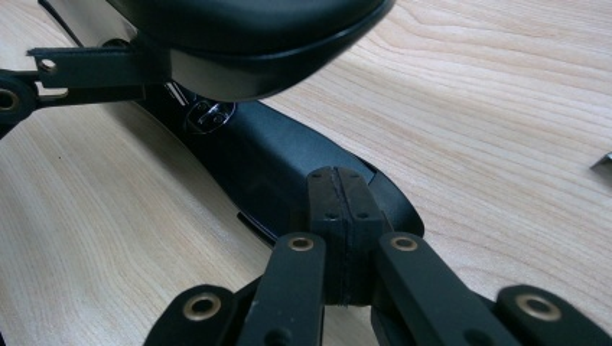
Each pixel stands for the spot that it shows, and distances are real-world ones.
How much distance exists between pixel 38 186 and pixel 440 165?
0.21 m

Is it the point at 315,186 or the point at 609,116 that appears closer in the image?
the point at 315,186

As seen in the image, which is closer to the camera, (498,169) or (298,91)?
(498,169)

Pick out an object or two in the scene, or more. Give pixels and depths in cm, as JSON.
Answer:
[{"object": "case", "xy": [289, 165], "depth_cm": 13.0}]

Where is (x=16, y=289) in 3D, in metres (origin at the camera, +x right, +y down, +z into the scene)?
(-0.129, 0.052, 0.140)

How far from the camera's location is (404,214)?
0.355 feet

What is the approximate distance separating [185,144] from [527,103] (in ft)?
0.52

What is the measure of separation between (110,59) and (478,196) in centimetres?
13.0

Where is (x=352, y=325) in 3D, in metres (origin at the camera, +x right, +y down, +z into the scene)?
(0.016, 0.051, 0.105)

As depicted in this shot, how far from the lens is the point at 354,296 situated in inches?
2.88

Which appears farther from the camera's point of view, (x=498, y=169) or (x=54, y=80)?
(x=498, y=169)

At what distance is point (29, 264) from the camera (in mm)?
145

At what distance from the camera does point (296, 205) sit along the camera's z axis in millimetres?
109

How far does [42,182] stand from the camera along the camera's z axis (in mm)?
172

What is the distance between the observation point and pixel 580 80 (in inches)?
5.60

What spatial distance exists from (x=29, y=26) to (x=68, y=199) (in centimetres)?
22.0

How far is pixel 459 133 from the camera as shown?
0.457 feet

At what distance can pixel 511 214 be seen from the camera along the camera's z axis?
0.12 m
